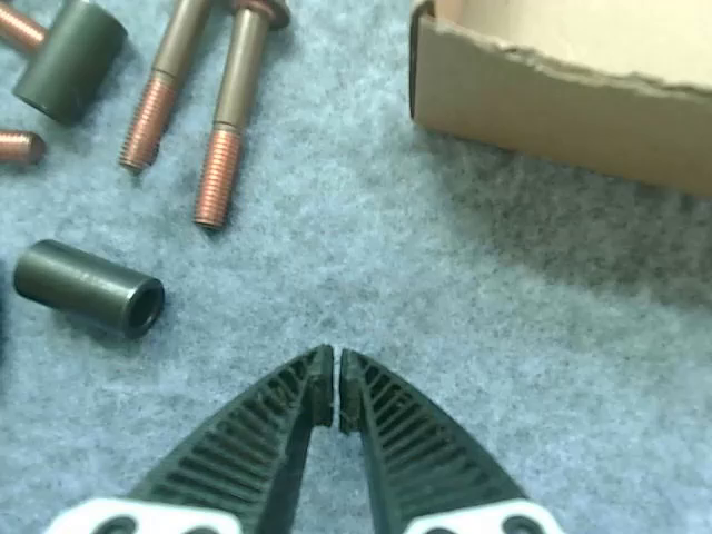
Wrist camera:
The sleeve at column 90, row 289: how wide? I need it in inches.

0.6 inches

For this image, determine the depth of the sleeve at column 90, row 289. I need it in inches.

5.1 inches

